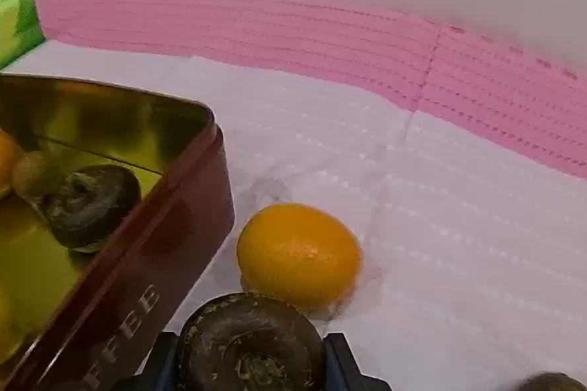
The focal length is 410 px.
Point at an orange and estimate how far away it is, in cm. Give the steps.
Location: (299, 252)
Edges: (241, 231), (357, 282)
Size in pixels = sqrt((357 - 241)^2 + (282 - 231)^2) = 127 px
Real size: about 4.2 cm
Distance = focal length * real size / size in pixels = 410 * 4.2 / 127 = 13.6 cm
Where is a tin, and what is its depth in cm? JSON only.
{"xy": [135, 267], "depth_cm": 11.8}
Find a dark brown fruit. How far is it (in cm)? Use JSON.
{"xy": [252, 377], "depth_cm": 10.1}
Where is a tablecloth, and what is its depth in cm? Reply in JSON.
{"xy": [487, 201], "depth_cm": 17.2}
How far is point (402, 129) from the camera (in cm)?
20.7
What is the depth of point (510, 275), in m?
0.146
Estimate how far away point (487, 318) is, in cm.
13.6
